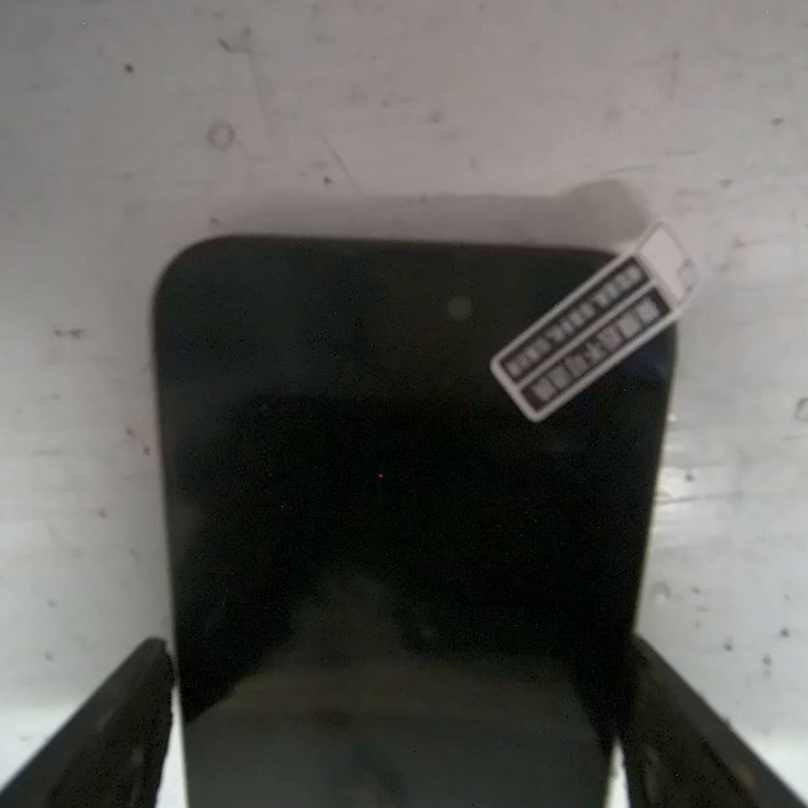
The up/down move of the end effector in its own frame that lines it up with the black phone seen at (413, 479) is 3 centimetres up.
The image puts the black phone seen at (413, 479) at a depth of 8 centimetres.
